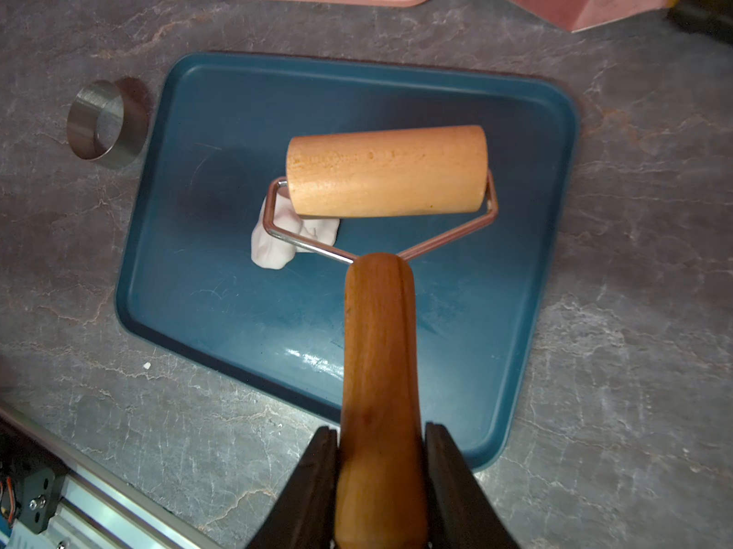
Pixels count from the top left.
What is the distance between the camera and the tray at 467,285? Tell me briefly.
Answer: Somewhere near 23.0 cm.
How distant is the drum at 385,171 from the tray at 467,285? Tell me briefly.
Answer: Around 12.3 cm, point to point.
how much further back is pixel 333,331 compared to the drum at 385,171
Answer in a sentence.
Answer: My estimate is 11.8 cm.
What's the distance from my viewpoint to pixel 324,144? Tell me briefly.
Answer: Looks like 14.7 cm.
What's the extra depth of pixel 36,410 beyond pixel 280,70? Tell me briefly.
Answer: by 8.2 cm
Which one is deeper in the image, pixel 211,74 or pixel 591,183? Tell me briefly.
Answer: pixel 211,74
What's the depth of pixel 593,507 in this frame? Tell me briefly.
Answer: Depth: 20.5 cm.
